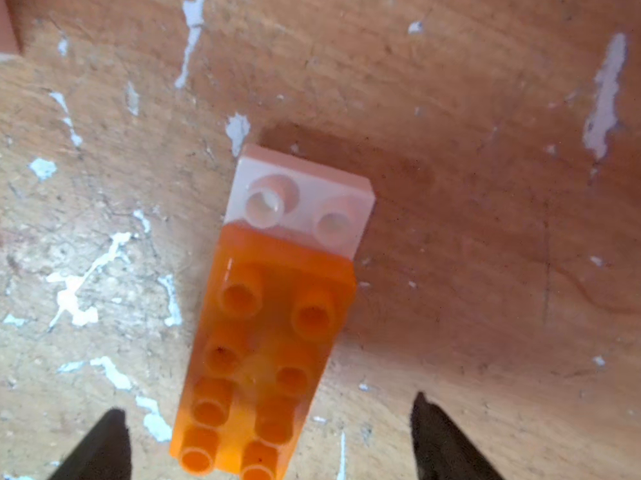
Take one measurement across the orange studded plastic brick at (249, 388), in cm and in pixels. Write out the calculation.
Real size ~ 5.5 cm
Opposite edges: (225, 471), (293, 243)
Size in pixels = sqrt((293 - 225)**2 + (471 - 243)**2) = 238 px
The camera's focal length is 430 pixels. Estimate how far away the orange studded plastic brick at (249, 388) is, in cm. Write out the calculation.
Depth = focal length * real size / size in pixels = 430 * 5.5 / 238 = 9.9 cm
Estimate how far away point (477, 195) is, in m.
0.112
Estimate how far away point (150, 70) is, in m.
0.108
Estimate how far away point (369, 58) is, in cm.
10.6
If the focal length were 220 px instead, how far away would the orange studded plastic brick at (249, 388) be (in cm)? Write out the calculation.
Depth = focal length * real size / size in pixels = 220 * 5.5 / 238 = 5.1 cm
